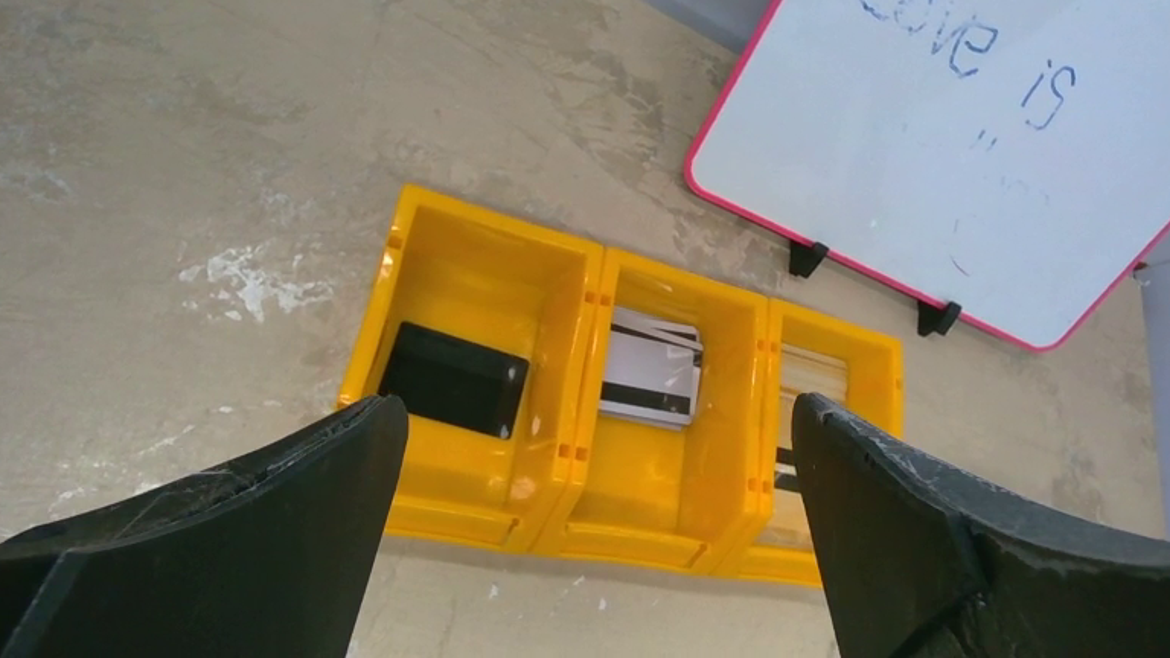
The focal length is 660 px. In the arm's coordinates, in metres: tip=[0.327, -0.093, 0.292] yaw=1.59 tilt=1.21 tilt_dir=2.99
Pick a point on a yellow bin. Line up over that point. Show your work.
Yellow bin: at (658, 509)
Going straight down, the gripper lands at: (414, 483)
Error right in the image ≈ 0.162 m
Error up in the image ≈ -0.011 m
Image right, in the arm's axes = (cos(yaw), sin(yaw)) = (cos(1.59), sin(1.59)) = (-0.019, 1.000)
Image up, in the arm's axes = (-sin(yaw), cos(yaw)) = (-1.000, -0.019)
Move = error right * image right + error up * image up = 0.162 * (-0.019, 1.000) + (-0.011) * (-1.000, -0.019) = (0.008, 0.162) m
New position = tip + move = (0.327, -0.093) + (0.008, 0.162) = (0.335, 0.069) m
Length of the move = sqrt(0.008^2 + 0.162^2) = 0.162 m
Lined up already (within 0.02 m)? 0.162 >= 0.02, so no
